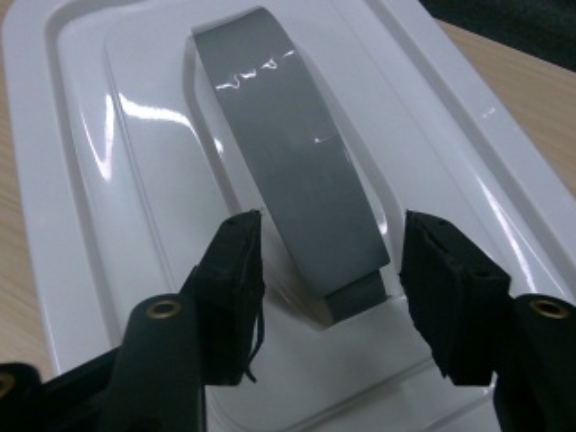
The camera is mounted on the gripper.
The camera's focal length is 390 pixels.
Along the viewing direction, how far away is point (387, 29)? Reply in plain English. From where the picture was taken, point (387, 29) is about 31 cm away.
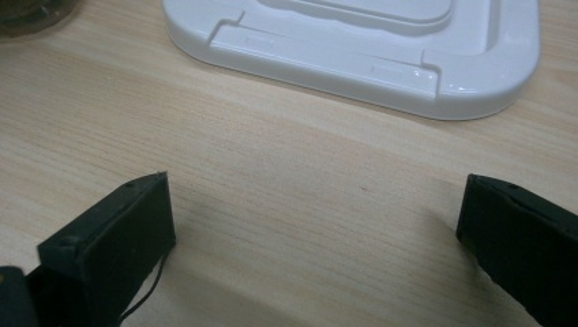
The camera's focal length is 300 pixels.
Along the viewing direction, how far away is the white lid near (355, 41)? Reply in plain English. From where the picture was taken, the white lid near (355, 41) is about 13 cm away.
